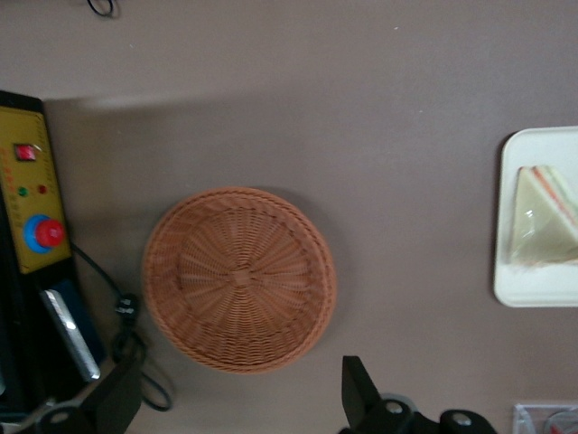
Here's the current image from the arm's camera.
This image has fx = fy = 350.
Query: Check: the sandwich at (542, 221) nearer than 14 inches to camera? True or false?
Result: false
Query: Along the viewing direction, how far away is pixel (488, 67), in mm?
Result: Close to 491 millimeters.
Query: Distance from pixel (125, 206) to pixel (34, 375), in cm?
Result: I get 27.7 centimeters.
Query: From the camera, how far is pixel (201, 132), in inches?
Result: Depth: 21.4 inches.
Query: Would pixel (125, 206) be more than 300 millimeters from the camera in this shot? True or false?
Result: true
